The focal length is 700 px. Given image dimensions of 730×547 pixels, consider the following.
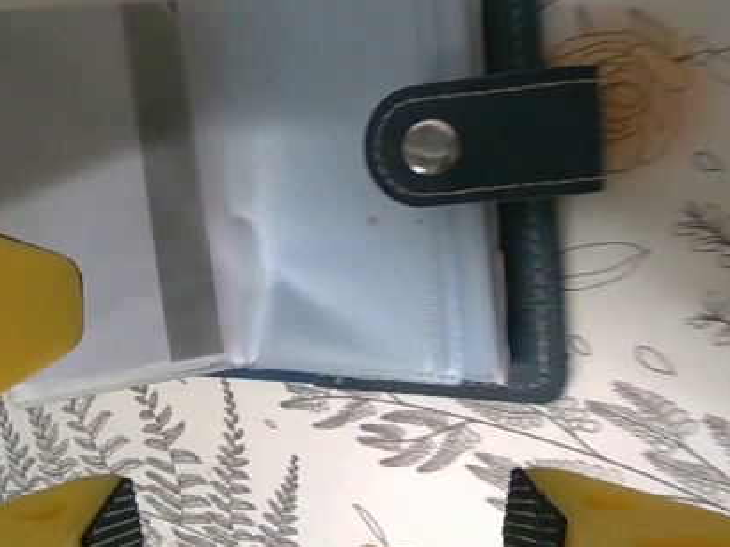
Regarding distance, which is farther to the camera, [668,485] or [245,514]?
[245,514]

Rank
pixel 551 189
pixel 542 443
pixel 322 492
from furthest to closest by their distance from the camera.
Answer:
pixel 322 492
pixel 542 443
pixel 551 189

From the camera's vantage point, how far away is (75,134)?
152 millimetres

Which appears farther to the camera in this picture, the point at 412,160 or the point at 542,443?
the point at 542,443

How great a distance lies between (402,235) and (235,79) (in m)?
0.054

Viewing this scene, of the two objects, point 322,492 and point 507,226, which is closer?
point 507,226

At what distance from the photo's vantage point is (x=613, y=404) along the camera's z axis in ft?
0.448

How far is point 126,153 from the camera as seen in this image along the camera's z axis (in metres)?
0.157

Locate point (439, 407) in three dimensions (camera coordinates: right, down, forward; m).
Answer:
(0.016, 0.029, 0.154)

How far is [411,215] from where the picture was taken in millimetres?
140

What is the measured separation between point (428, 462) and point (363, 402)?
2.0cm

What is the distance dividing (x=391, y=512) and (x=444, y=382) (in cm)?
4.1

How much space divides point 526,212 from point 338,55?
0.050 metres

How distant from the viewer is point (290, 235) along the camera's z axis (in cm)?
15.4

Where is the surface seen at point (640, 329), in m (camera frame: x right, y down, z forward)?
(0.051, 0.010, 0.132)

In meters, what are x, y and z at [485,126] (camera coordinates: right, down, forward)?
(0.021, -0.025, 0.121)

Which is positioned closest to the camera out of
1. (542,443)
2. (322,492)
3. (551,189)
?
(551,189)

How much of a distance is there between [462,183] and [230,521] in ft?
0.388

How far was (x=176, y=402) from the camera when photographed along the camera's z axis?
0.630 ft

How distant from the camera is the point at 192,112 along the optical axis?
0.163 metres

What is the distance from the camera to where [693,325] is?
128 mm

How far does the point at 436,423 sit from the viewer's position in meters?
0.155

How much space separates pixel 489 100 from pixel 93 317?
0.333ft
